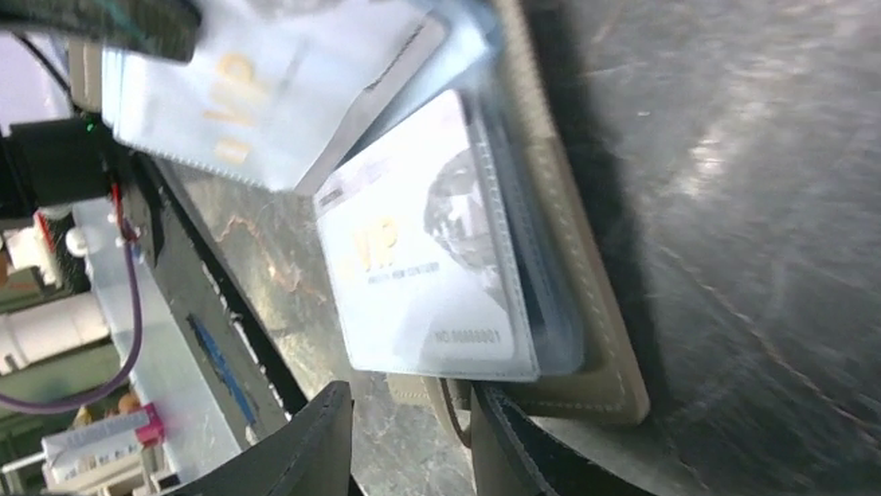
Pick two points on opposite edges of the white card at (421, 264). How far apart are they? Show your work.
True size ≈ 5.9 cm
Edges: (390, 132), (448, 375)
Apparent size = √((448 − 390)² + (375 − 132)²) = 250 px
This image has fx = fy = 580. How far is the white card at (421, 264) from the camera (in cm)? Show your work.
Distance = focal length × true size / apparent size = 580 × 5.9 / 250 = 13.7 cm
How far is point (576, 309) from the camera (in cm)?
11.7
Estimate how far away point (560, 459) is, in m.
0.091
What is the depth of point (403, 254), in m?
0.144
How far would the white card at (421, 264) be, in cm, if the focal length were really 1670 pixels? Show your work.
Distance = focal length × true size / apparent size = 1670 × 5.9 / 250 = 39.4 cm
